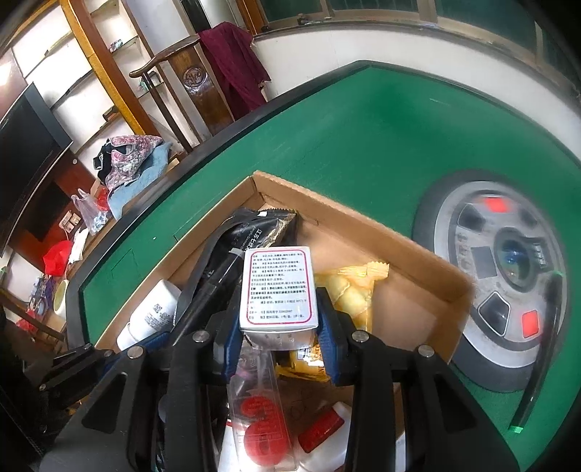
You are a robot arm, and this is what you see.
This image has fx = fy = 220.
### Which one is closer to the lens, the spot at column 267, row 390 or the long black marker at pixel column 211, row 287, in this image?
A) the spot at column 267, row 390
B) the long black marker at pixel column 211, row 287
A)

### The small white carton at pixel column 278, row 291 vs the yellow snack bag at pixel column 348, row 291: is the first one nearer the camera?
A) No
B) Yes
B)

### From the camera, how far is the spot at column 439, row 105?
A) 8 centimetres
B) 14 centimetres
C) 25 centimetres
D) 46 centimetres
C)

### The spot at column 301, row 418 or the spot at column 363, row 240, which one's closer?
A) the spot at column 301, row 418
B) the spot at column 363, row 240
A)

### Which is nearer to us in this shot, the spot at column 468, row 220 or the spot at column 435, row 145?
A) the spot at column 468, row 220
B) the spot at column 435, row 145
A)

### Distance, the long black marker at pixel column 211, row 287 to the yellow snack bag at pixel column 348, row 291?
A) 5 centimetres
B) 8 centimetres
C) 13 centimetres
B)

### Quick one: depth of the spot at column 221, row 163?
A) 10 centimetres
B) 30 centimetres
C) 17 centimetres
B)

